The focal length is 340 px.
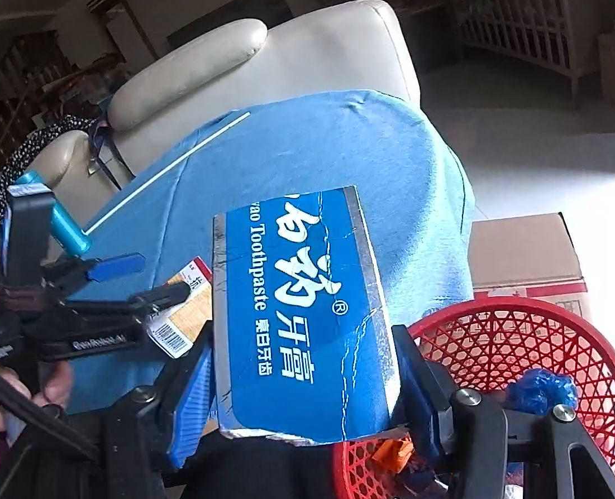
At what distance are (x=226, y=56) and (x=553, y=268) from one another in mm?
878

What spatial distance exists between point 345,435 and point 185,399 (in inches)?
1.74

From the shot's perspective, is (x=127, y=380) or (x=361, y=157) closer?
(x=127, y=380)

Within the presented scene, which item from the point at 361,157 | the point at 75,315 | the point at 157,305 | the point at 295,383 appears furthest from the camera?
the point at 361,157

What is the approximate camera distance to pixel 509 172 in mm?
1206

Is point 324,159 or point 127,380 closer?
point 127,380

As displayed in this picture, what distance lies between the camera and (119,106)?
0.836 meters

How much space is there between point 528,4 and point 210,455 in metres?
2.131

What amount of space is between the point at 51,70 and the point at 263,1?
3107mm

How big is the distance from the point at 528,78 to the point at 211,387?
2414 millimetres

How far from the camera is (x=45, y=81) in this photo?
3.079 metres

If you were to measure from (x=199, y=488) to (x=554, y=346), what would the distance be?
1.129ft

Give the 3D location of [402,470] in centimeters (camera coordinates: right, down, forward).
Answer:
(8.8, 20.4, 26.1)

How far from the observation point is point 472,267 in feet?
1.494

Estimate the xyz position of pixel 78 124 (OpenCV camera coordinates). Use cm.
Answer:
(-84.6, -45.6, 100.1)

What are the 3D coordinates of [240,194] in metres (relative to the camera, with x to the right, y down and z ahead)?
(-0.101, -0.083, 0.509)

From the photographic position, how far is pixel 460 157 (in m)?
1.418

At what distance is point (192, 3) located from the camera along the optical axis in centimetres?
361.3

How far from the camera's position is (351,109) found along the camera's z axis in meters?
0.597

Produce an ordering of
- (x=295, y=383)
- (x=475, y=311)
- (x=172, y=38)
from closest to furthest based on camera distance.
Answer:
(x=295, y=383), (x=475, y=311), (x=172, y=38)

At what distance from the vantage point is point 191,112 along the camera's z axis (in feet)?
2.924

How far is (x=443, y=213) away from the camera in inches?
12.99

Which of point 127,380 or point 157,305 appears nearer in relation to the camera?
point 157,305
